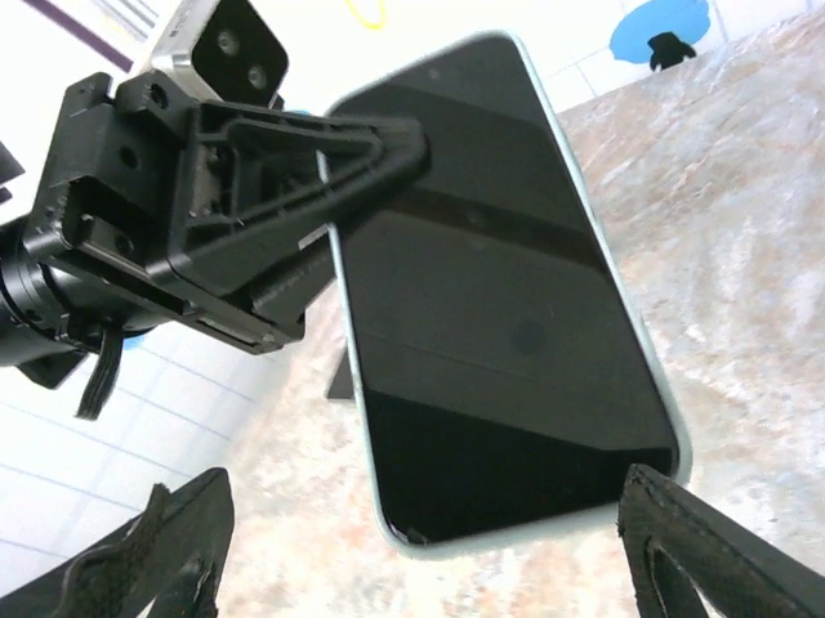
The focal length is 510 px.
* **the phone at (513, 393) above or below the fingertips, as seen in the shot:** above
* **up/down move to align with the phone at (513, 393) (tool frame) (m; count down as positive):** -0.004
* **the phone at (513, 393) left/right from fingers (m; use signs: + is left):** -0.020
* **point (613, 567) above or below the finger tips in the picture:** below
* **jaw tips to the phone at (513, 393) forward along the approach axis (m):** 0.028
